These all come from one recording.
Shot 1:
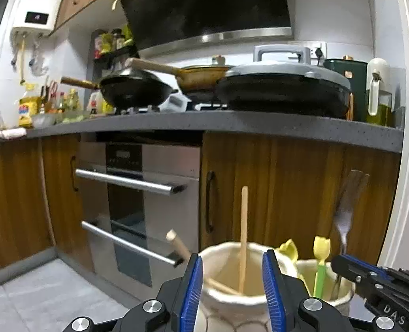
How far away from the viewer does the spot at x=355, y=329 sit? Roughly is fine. 6 cm
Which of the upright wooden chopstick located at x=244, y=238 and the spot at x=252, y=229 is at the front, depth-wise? the upright wooden chopstick located at x=244, y=238
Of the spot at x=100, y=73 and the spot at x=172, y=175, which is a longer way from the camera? the spot at x=100, y=73
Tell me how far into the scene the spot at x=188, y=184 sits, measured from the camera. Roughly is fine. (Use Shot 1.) 62 cm
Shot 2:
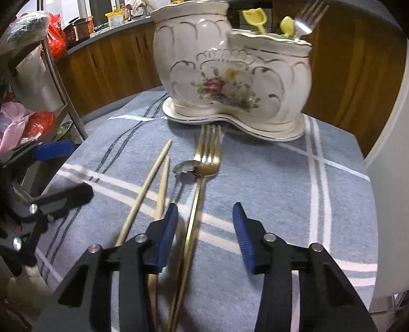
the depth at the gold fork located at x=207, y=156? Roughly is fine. 17 cm
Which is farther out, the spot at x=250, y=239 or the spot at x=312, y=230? the spot at x=312, y=230
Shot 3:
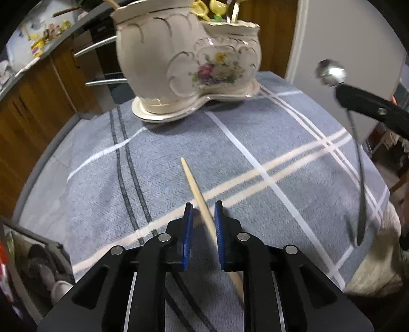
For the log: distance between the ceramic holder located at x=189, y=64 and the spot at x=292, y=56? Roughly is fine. 29 cm
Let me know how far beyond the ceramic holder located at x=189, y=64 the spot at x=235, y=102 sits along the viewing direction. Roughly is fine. 9 cm
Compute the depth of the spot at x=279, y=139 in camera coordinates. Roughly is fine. 18 cm
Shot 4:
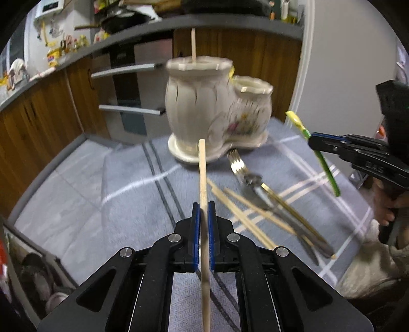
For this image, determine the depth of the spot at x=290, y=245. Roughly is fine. 16 cm
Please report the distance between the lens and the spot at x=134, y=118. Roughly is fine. 77 cm
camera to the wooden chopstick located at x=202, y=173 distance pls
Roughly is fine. 15 cm
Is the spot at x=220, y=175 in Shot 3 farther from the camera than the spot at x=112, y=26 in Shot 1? no
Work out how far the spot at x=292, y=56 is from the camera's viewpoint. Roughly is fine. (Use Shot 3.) 25 cm
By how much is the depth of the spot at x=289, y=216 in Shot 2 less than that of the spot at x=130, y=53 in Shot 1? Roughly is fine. 128 cm
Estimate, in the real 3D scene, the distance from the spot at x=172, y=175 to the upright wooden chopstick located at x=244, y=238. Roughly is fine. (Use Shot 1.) 45 cm
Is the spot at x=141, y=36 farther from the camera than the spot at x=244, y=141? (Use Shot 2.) yes
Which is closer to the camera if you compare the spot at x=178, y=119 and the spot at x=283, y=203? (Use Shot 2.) the spot at x=283, y=203
